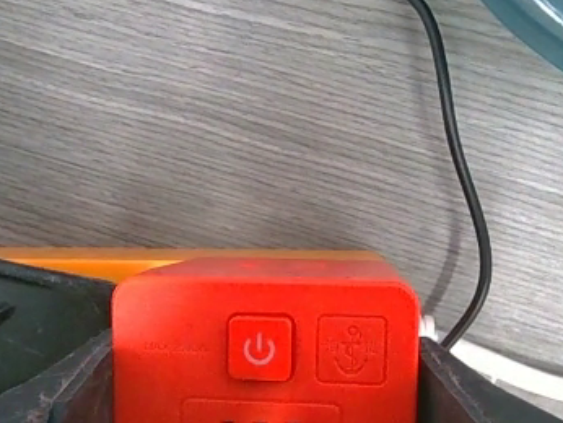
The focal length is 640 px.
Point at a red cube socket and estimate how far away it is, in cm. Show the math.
Position in the image: (269, 373)
Edges: (114, 419), (414, 419)
Span in the image = 414 - 114 = 300 px
Actual span ~ 5.7 cm
Depth = focal length * actual span / span in the image = 640 * 5.7 / 300 = 12.2 cm
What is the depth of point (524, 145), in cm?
19.8
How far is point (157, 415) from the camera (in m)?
0.120
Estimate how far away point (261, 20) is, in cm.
20.0
